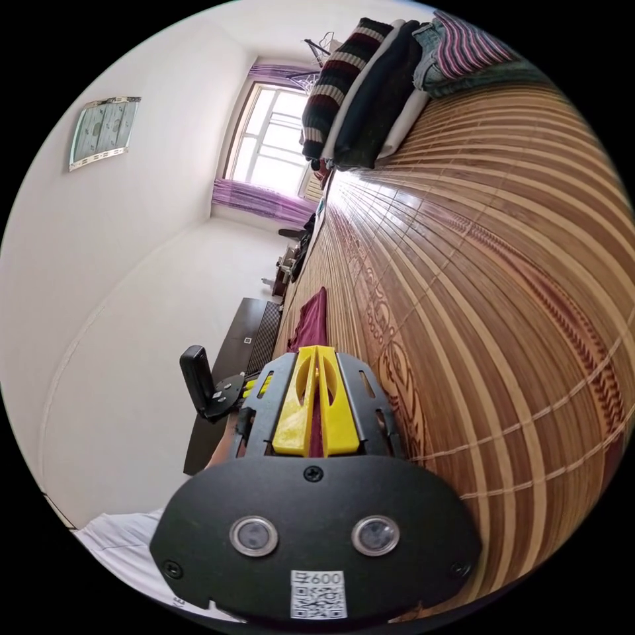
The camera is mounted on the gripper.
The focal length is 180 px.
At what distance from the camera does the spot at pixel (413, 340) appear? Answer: About 9.0 centimetres.
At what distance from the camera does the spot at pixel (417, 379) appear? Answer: About 8.0 centimetres.
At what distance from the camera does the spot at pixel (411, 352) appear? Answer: About 8.9 centimetres.
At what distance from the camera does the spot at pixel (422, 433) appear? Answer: About 6.6 centimetres.
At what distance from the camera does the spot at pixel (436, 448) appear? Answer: About 5.6 centimetres.
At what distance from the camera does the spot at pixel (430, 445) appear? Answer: About 5.9 centimetres.
